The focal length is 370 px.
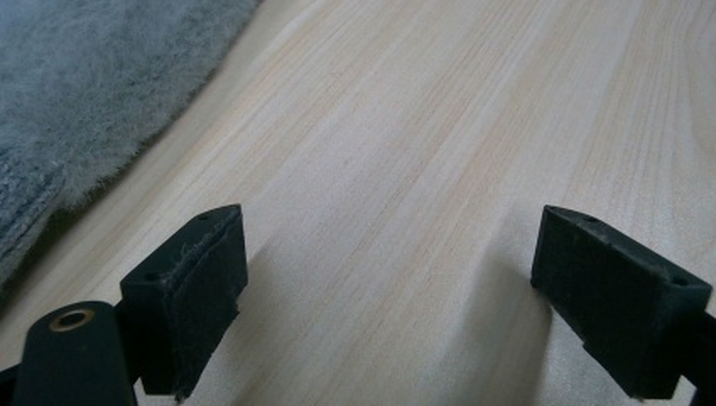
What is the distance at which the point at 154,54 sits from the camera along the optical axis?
0.124m

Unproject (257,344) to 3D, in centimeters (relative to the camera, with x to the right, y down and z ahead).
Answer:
(-2.6, 3.7, 9.6)

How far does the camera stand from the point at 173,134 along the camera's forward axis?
12.7cm

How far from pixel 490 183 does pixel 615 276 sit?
0.183ft

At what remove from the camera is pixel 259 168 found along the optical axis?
121mm

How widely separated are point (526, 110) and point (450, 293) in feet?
0.247

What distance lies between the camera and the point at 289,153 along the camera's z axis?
0.124 meters

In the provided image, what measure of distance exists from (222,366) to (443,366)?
5.7 cm

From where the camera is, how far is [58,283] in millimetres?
103

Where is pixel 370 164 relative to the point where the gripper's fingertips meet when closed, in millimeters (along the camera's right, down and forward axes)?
(-5, -20, 8)

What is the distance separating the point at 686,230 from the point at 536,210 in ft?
0.147

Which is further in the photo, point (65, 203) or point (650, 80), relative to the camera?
point (650, 80)

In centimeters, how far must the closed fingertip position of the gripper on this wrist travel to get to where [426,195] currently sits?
1.6

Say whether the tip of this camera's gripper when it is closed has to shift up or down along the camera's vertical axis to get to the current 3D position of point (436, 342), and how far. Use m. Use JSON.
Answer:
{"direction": "down", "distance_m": 0.029}

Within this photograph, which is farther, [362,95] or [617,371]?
[362,95]

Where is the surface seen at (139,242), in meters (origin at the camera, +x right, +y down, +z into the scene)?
(-0.065, 0.012, 0.109)

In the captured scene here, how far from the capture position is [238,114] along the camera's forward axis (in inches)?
5.18

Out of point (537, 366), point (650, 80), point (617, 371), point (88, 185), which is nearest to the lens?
point (617, 371)

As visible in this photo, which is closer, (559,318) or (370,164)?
(559,318)

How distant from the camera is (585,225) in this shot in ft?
0.249

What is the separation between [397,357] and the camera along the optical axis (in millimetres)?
95

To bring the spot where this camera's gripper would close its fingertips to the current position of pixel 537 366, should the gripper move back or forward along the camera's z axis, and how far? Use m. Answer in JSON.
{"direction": "back", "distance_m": 0.020}

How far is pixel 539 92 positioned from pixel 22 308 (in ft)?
0.587

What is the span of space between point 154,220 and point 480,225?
0.327 ft

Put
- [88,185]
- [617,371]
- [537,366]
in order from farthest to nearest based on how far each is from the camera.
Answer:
1. [88,185]
2. [537,366]
3. [617,371]

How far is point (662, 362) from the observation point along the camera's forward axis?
0.061m

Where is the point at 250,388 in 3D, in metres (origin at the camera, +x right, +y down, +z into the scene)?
(-0.027, 0.046, 0.091)
